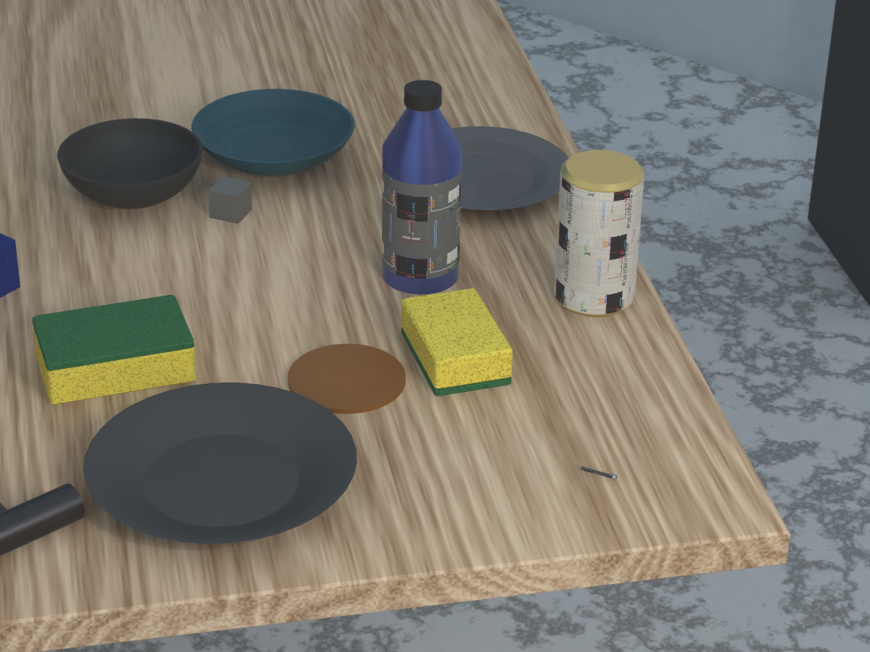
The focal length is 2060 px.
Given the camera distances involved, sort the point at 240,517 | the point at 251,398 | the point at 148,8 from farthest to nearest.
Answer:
the point at 148,8
the point at 251,398
the point at 240,517

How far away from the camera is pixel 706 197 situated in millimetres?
3791

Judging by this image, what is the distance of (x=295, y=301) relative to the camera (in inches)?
66.24

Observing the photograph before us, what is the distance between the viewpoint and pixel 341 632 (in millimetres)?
2759

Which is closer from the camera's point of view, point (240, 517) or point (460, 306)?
point (240, 517)

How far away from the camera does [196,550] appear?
1.41 m

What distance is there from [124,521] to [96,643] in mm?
85

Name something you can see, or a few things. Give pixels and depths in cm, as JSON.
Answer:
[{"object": "bolt", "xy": [599, 473], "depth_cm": 148.5}, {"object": "coaster", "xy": [348, 377], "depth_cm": 158.2}]

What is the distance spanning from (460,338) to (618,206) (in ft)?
0.54

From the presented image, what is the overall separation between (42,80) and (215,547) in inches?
29.89

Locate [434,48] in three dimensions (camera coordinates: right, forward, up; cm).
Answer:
(0.0, 209.7, 28.3)

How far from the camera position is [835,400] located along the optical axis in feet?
10.63

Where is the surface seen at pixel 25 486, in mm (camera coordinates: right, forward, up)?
(-291, 1466, -114)

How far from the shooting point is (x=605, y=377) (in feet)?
5.23

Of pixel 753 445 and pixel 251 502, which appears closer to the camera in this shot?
pixel 251 502

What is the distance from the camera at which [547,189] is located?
5.981 feet

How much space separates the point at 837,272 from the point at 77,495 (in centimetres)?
236.0

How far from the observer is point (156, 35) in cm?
211.1
